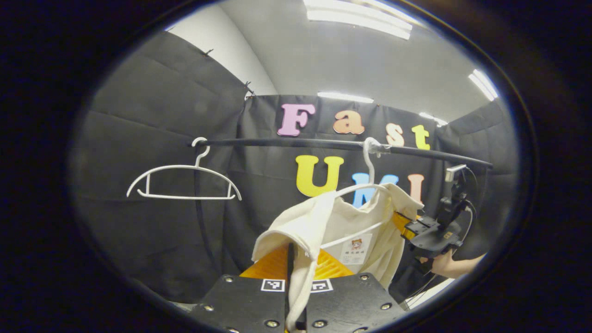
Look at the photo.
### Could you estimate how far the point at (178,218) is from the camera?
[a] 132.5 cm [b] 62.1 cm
[b] 62.1 cm

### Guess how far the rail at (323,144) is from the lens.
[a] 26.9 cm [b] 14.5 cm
[a] 26.9 cm

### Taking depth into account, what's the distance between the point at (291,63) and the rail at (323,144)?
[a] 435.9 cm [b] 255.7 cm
[b] 255.7 cm

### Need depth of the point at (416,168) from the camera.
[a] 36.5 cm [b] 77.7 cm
[b] 77.7 cm

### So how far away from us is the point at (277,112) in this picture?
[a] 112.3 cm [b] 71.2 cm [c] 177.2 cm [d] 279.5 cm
[a] 112.3 cm

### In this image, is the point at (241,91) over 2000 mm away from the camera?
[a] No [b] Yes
[a] No

